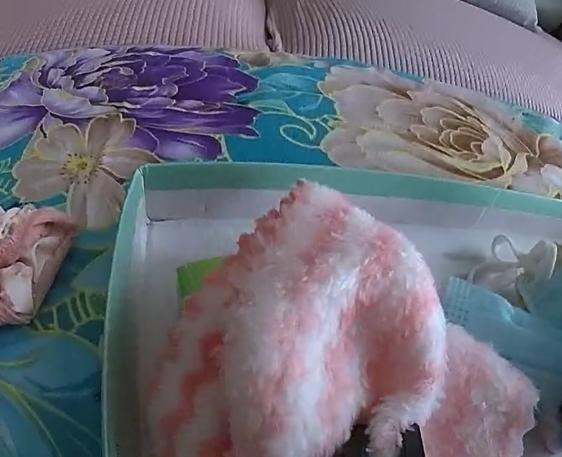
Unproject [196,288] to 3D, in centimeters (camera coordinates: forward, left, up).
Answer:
(13.2, 2.7, -1.8)

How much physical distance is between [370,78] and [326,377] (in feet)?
0.90

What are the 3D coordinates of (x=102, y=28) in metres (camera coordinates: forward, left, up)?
(0.339, 0.171, 0.190)

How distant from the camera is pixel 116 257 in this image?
0.438 feet

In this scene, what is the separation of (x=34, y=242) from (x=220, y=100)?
146 millimetres

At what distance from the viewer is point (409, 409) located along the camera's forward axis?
9.9 cm

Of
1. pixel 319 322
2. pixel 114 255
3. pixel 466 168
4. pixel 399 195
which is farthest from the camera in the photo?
pixel 466 168

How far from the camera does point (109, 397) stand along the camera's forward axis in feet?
0.34

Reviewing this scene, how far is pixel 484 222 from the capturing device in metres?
0.20

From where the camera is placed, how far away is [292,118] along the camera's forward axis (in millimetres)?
254

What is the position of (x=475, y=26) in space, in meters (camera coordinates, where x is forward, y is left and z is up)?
(0.532, -0.258, 0.315)

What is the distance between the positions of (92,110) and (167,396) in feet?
0.64

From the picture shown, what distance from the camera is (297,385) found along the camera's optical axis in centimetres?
9.4

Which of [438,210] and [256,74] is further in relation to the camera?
[256,74]

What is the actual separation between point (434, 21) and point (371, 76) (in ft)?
0.86

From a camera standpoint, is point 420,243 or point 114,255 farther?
point 420,243

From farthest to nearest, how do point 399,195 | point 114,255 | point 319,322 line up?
point 399,195, point 114,255, point 319,322

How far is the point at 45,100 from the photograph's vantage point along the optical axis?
0.791 ft

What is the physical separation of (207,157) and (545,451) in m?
0.21

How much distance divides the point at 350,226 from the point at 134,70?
0.737 ft

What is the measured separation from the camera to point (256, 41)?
0.41 m

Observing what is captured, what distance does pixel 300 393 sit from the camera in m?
0.09

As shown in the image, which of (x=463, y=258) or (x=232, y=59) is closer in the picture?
(x=463, y=258)
